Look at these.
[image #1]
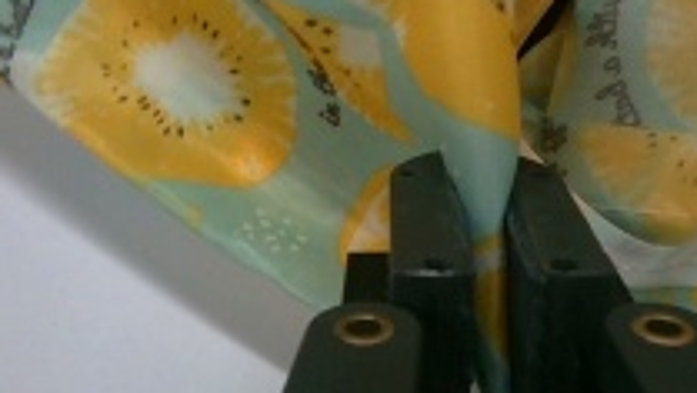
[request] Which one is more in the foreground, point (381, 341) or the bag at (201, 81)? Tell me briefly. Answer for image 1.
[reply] point (381, 341)
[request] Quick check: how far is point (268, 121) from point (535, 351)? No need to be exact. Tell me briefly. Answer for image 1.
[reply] Around 0.06 meters, point to point.
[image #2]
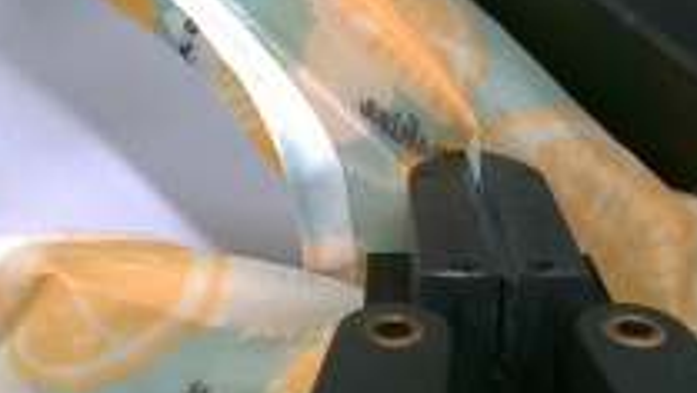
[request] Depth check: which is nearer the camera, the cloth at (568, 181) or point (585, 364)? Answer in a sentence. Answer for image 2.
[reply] Point (585, 364) is closer.
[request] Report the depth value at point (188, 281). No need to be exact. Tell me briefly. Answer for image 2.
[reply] 0.10 meters, roughly.
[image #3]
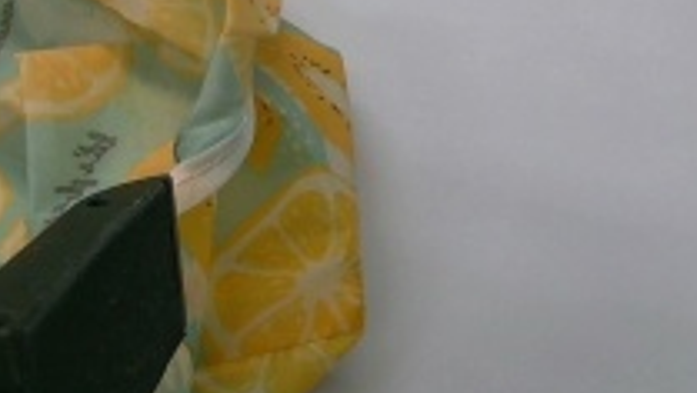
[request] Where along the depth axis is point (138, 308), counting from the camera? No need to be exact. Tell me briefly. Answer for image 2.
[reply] Approximately 0.10 meters.
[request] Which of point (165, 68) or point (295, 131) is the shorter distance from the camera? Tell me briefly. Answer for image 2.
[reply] Point (295, 131), by the look of it.
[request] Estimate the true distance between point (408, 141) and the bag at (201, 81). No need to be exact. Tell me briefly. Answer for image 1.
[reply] Roughly 0.04 meters in a straight line.
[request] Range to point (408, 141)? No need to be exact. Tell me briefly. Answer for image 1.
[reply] Roughly 0.10 meters.
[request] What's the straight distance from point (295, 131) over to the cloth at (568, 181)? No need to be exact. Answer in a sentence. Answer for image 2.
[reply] I'd say 0.04 meters.
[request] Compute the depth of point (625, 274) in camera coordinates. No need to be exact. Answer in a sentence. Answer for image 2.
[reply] It's roughly 0.09 meters from the lens.
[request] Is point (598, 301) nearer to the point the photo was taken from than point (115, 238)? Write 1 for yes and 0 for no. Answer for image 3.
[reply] 0
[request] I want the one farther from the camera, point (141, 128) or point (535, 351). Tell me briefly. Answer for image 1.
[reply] Point (141, 128), I'd say.
